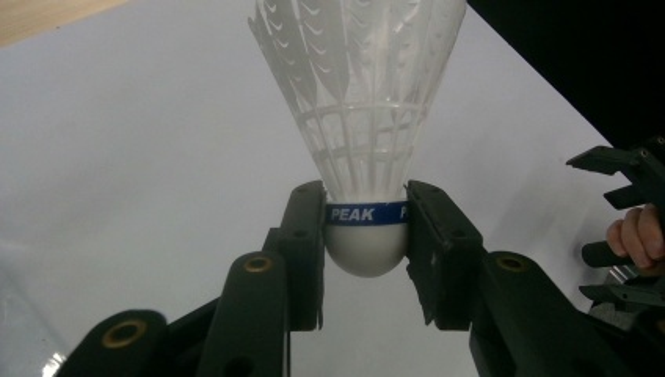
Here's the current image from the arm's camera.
Q1. Is the white feathered shuttlecock at x=364, y=118 more than 19 cm from where the picture was taken? Answer yes or no.
A1. No

Q2. Between the surface at x=305, y=62 and the surface at x=243, y=126, which is nearer the lens?
A2. The surface at x=305, y=62

Q3. Quick one: how much further out is the surface at x=565, y=278 than the surface at x=312, y=214?
A3. 24.8 cm

Q4. Given 10 cm, is the surface at x=577, y=162 nearer the camera than that? Answer yes or no.
A4. No

Q5. So is the surface at x=530, y=121 further from the camera than 20 cm, would you say? Answer yes or no.
A5. Yes

Q6. How much is the distance from the white feathered shuttlecock at x=364, y=118 to the surface at x=312, y=214?
A6. 2.7 cm

Q7. Can you tell how far the surface at x=380, y=175 is from the camera?
A7. 8.8 cm

